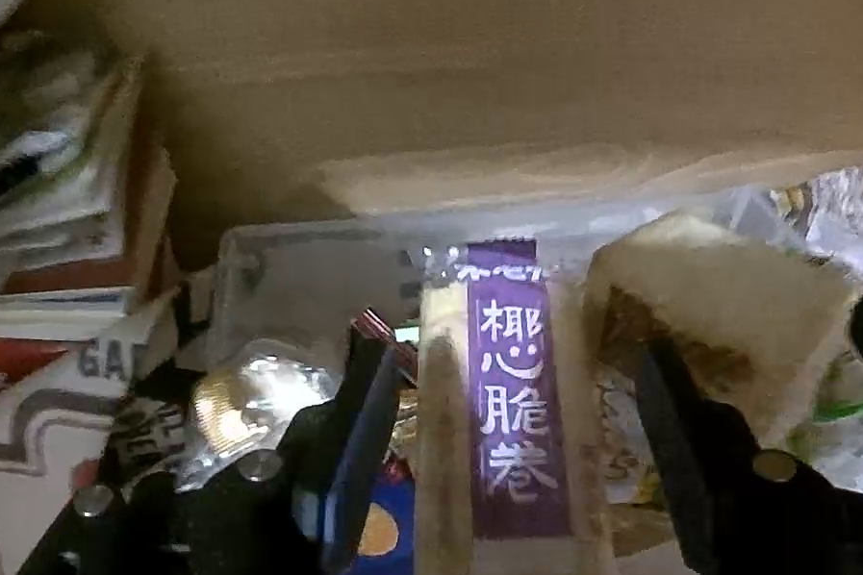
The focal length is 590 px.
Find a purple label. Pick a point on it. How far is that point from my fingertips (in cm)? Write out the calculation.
Where the fingertips would meet: pixel (516, 355), depth ≈ 13.1 cm
Purple label: pixel (517, 429), depth ≈ 13.0 cm
Ahead = object depth - fingertip depth = 13.0 - 13.1 = -0.1 cm
Right of the fingertips ≈ 0.0 cm
Down from the fingertips ≈ 1.8 cm
Straight-line distance = √(ahead² + right² + down²) = √((-0.1)² + 0.0² + 1.8²) = 1.8 cm
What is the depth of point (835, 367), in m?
0.17
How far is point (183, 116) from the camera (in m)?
0.23
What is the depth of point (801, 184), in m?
0.42
